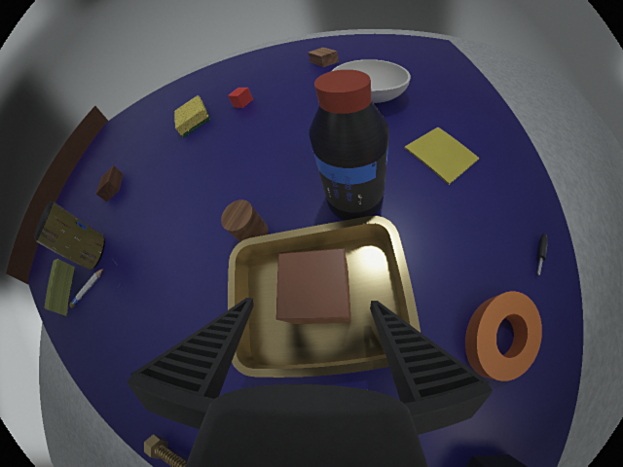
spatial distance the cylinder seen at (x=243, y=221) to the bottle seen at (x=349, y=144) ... 10 cm
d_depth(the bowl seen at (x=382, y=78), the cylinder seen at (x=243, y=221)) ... 10 cm
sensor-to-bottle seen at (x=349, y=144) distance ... 11 cm
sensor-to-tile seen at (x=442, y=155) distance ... 20 cm
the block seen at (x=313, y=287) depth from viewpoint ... 12 cm
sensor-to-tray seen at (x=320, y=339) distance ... 15 cm
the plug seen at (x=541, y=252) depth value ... 12 cm
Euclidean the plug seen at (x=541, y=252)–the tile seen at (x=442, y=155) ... 14 cm
